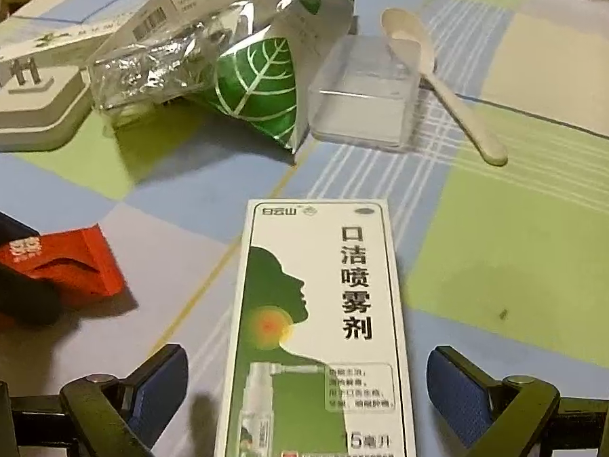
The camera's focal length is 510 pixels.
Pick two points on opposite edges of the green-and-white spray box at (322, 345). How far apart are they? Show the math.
Physical size ≈ 5.3 cm
Edges: (230, 345), (405, 346)
Size in the image = √((405 - 230)² + (346 - 345)²) = 175 px
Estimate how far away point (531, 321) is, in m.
0.193
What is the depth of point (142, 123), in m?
0.295
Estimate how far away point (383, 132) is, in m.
0.281
